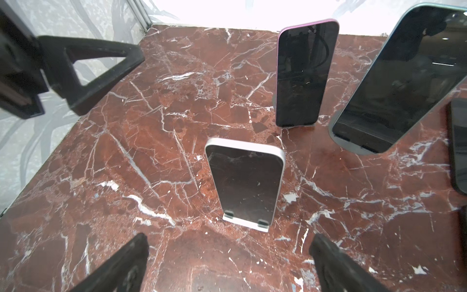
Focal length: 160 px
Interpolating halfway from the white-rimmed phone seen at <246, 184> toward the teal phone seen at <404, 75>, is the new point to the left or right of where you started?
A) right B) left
A
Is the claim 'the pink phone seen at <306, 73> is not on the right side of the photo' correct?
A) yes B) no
B
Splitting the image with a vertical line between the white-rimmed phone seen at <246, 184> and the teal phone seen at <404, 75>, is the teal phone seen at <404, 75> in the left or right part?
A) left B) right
B
